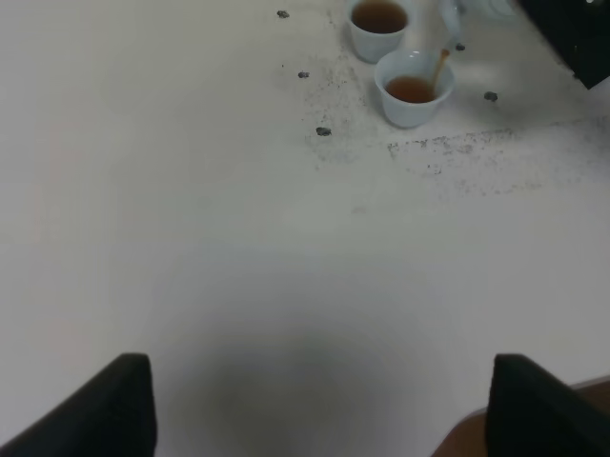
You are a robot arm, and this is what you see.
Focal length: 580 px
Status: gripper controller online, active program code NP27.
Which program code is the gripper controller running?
The gripper controller is running program code NP27.

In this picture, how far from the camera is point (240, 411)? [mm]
Depth: 304 mm.

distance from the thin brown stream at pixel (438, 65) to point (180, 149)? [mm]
Looks like 196 mm.

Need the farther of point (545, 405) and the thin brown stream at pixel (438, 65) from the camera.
Probably the thin brown stream at pixel (438, 65).

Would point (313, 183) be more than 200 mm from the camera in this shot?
yes

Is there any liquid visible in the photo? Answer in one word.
Yes

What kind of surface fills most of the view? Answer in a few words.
A scuffed, pale tabletop

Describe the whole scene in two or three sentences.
Two small white cups holding brown liquid stand near the top of a pale, scuffed surface, and a thin brown stream is running into the nearer one. Small dark specks and smudges mark the surface around them. Dark gripper fingertips show at the bottom left and right, and a dark object cuts into the upper right corner.

